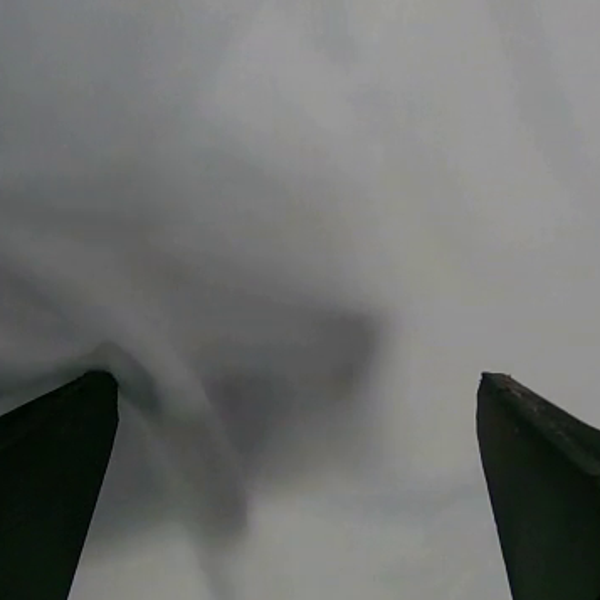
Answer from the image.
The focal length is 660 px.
How far laterally do the gripper fingers have to travel to be aligned with the white t-shirt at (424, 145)? Use cm.
right: 3.2
The white t-shirt — how far ahead of the fingertips along the approach axis? Use cm. Digits only.
5.0
